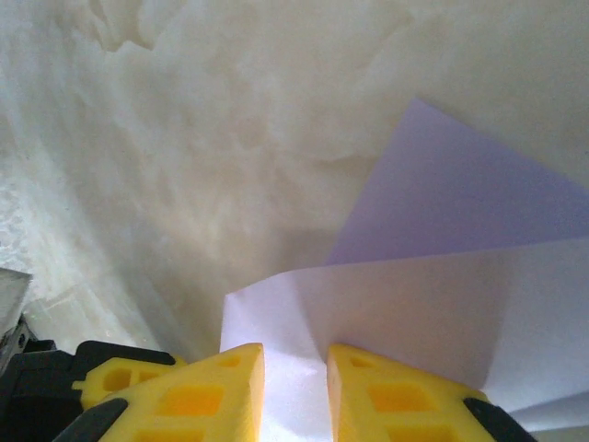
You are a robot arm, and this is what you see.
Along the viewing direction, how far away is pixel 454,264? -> Pixel 454,264 has a depth from the camera of 2.7 in.
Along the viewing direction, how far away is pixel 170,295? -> Pixel 170,295 has a depth from the camera of 6.5 in.
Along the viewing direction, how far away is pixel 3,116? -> Pixel 3,116 has a depth from the camera of 9.9 in.
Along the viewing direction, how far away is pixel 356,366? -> Pixel 356,366 has a depth from the camera of 3.0 in.
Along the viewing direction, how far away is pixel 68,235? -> Pixel 68,235 has a depth from the camera of 9.0 in.
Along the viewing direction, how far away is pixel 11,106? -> Pixel 11,106 has a depth from the camera of 9.2 in.
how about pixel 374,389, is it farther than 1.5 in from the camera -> Yep.
